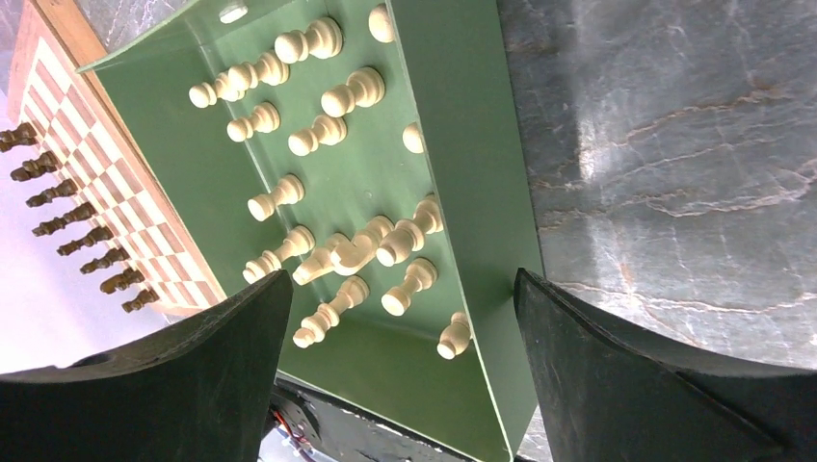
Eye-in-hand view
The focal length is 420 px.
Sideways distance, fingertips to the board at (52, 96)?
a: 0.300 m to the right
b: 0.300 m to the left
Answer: b
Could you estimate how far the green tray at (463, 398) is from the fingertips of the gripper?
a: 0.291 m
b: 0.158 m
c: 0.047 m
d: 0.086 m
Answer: d
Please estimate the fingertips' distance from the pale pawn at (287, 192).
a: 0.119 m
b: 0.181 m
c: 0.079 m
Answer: a
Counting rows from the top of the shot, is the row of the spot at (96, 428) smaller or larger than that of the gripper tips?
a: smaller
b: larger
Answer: b
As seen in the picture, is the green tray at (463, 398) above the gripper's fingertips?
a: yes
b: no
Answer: b
